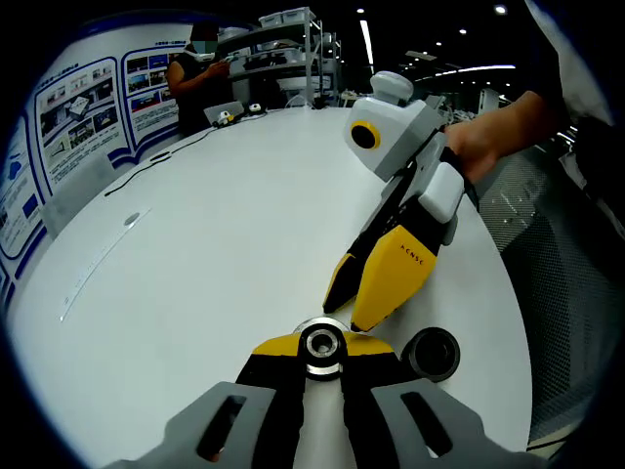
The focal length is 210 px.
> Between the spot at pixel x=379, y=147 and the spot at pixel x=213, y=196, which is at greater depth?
spot at pixel x=213, y=196
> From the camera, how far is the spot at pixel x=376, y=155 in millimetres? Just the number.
161
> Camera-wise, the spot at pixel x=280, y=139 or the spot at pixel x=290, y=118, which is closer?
spot at pixel x=280, y=139
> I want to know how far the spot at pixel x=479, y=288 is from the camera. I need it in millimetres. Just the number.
158
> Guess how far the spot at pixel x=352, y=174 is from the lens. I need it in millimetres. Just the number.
341
